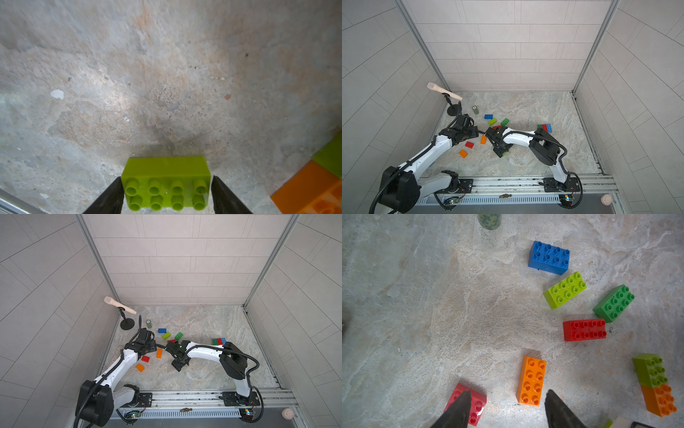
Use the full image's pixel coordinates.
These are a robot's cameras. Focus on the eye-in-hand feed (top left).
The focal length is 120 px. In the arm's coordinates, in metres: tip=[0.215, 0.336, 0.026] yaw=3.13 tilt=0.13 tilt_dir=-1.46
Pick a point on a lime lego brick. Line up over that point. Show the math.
Lime lego brick: pixel (166, 177)
Going straight down, the gripper lands at: (167, 181)
Error right in the image ≈ 0.000 m
Error up in the image ≈ 0.013 m
Image right, in the arm's axes = (cos(yaw), sin(yaw)) = (cos(3.13), sin(3.13)) = (-1.000, 0.012)
Image up, in the arm's axes = (-sin(yaw), cos(yaw)) = (-0.012, -1.000)
Move = error right × image right + error up × image up = 0.000 × (-1.000, 0.012) + 0.013 × (-0.012, -1.000) = (0.000, -0.013) m
Target = tip + move = (0.215, 0.336) + (0.000, -0.013) = (0.215, 0.323) m
Distance to move = √(0.000² + (-0.013)²) = 0.013 m
Lined up before moving (within 0.02 m)? 0.013 < 0.02, so yes
